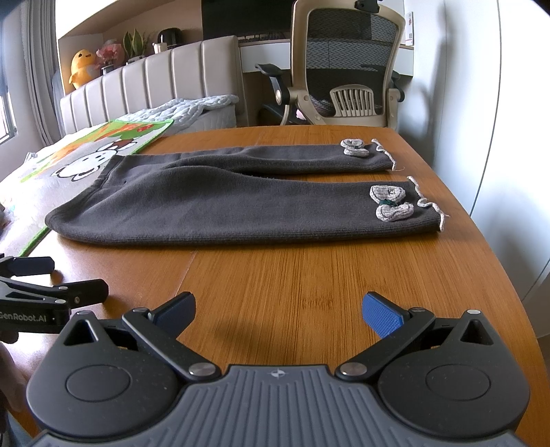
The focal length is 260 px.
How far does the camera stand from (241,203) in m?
0.24

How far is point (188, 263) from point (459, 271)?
0.700 feet

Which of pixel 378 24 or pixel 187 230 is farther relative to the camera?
pixel 378 24

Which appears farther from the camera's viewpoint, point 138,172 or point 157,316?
point 138,172

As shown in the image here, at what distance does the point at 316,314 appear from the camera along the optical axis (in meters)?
0.15

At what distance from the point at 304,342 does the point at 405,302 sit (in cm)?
7.1

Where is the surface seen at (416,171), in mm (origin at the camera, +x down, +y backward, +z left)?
(-86, -300, -184)

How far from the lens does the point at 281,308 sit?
155 millimetres

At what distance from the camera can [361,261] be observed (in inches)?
7.14

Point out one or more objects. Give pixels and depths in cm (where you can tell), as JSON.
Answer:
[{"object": "white wall", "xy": [503, 103]}, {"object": "office chair", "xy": [347, 72], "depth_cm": 77.5}, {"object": "grey bow", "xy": [390, 203], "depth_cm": 21.7}]

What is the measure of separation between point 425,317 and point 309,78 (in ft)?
2.90

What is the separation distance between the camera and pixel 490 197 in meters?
0.57

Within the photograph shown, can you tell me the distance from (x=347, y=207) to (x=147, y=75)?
147.0cm

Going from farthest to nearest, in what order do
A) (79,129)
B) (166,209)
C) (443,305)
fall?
(79,129) → (166,209) → (443,305)

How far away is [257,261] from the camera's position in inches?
7.52

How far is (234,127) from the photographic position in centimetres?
118.2

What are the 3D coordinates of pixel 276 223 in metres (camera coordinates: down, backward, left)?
(-0.010, -0.213, 0.002)

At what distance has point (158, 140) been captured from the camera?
0.51 m
